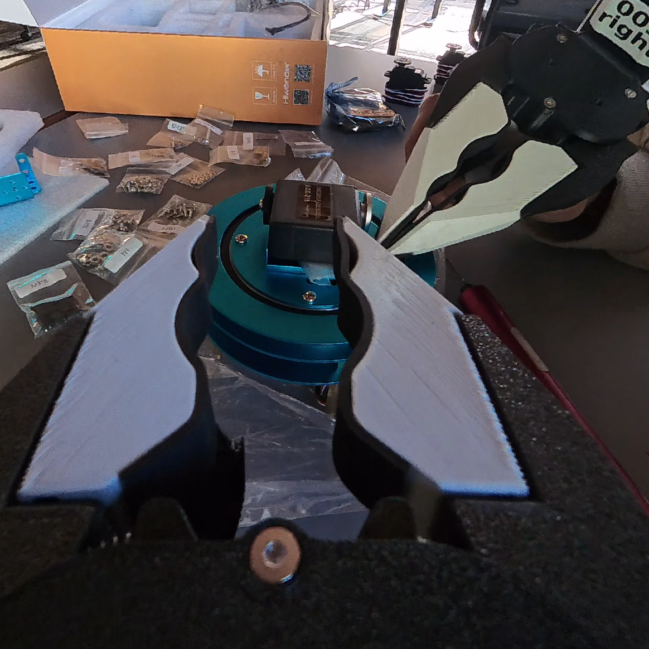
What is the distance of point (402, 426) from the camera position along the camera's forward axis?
75 mm

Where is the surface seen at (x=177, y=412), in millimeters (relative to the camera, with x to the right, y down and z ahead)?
(-24, 14, 73)

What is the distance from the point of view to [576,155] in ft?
0.715

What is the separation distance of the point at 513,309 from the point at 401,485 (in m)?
0.269

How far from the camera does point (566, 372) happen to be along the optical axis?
0.285 meters

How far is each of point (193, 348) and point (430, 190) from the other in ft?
0.509

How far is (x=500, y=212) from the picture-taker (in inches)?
8.09

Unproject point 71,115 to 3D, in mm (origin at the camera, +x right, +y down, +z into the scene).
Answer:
(-278, -230, 442)

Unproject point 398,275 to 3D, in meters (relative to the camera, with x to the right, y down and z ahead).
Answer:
(0.017, -0.013, 0.108)

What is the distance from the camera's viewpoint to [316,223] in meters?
0.189

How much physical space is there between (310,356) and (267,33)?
495mm

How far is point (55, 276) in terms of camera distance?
11.05 inches

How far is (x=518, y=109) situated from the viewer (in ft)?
0.742

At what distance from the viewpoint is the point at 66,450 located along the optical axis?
0.067 meters

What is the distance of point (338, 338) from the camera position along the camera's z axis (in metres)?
0.185
